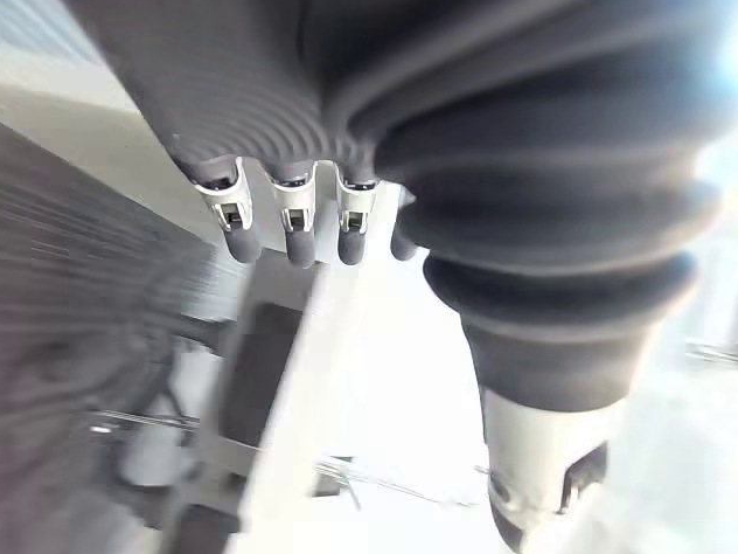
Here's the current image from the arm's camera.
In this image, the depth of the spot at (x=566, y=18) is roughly 0.043 meters.
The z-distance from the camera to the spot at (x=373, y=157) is 0.078 meters.
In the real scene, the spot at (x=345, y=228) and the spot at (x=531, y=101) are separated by 0.146 meters, point to point.
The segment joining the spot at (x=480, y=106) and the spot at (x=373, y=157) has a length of 0.030 meters.
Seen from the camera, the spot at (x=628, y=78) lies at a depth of 0.044 meters.
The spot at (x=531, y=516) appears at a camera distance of 0.086 meters.
